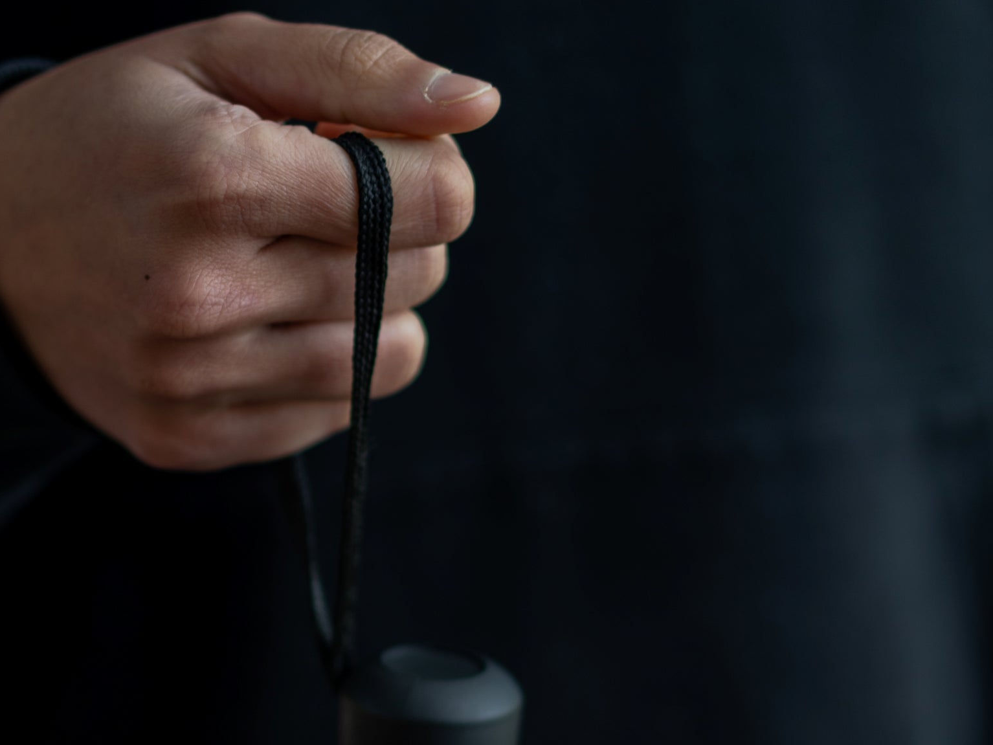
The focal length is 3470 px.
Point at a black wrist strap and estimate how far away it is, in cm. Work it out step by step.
Pixel: (360, 418)
Opposite edges: (329, 675), (375, 145)
Span in the image = sqrt((375 - 329)^2 + (675 - 145)^2) = 532 px
Real span: about 10.7 cm
Distance from the camera = focal length * real span / span in the image = 3470 * 10.7 / 532 = 69.8 cm
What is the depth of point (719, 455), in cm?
86.8
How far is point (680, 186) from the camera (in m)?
0.84
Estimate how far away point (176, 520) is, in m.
0.86
